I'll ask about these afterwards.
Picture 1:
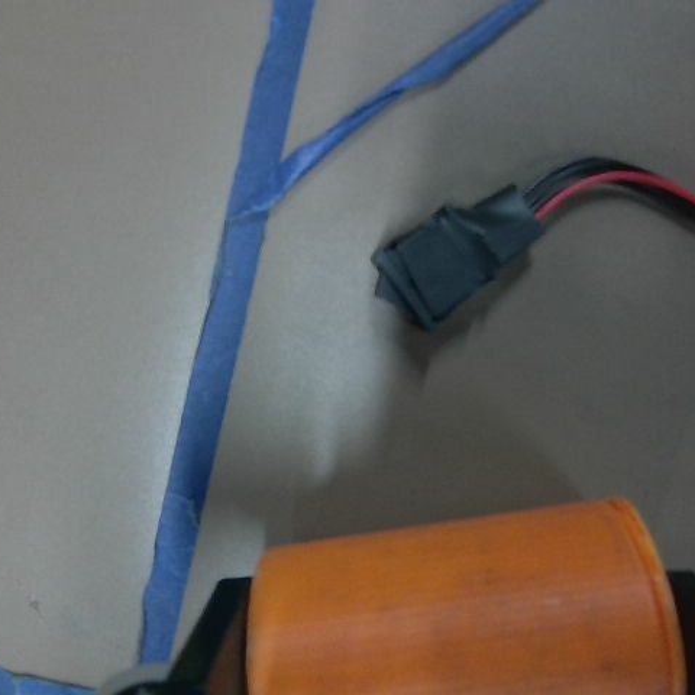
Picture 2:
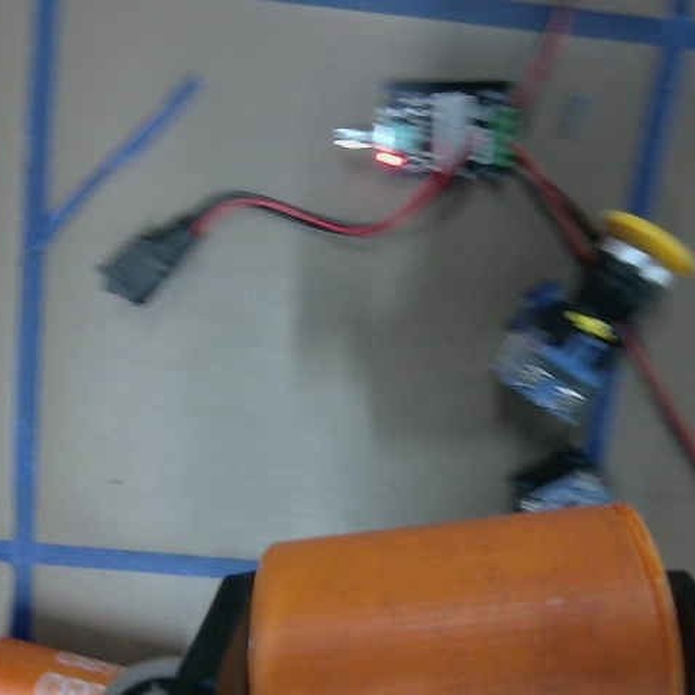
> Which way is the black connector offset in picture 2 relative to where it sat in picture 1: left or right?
left
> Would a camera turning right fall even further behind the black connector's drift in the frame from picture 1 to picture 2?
yes
